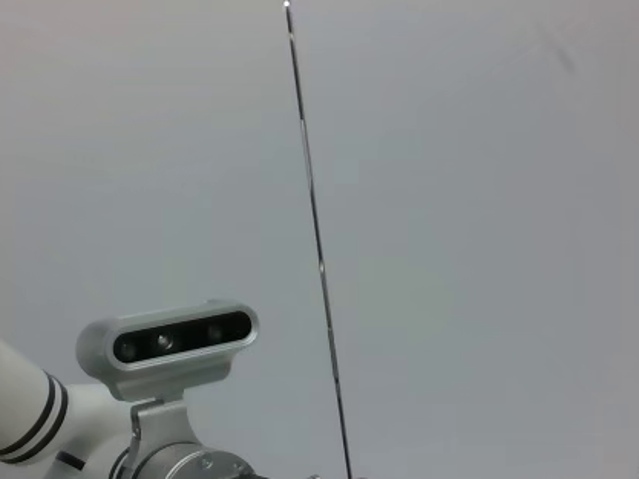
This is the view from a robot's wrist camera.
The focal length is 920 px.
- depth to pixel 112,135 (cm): 79
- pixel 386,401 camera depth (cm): 82
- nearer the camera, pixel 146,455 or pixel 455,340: pixel 146,455
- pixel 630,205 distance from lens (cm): 83
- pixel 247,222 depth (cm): 80
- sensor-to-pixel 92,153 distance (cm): 79
